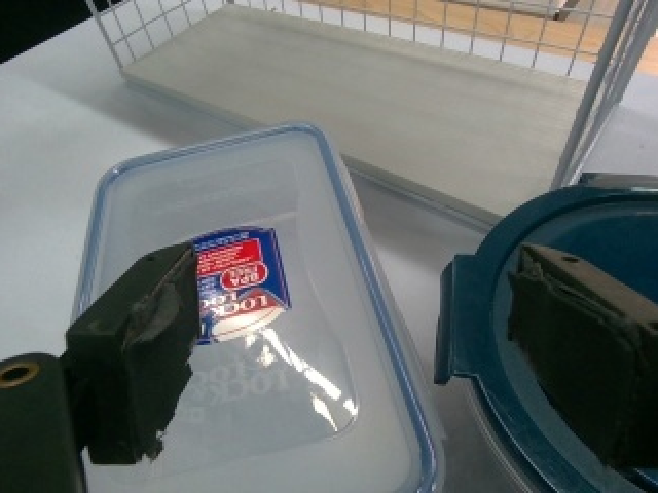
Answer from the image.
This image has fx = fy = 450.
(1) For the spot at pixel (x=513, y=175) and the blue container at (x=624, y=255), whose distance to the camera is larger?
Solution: spot at pixel (x=513, y=175)
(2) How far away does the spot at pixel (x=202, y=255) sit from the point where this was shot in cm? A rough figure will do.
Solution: 18
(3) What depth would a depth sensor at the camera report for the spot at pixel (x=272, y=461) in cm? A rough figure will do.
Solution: 14
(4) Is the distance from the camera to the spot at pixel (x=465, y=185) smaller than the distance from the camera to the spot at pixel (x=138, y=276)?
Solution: no
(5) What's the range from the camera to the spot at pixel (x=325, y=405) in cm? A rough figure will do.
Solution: 14
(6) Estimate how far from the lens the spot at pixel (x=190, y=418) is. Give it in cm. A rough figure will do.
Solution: 15
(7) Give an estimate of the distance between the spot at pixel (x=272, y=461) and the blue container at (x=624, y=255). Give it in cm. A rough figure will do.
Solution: 16
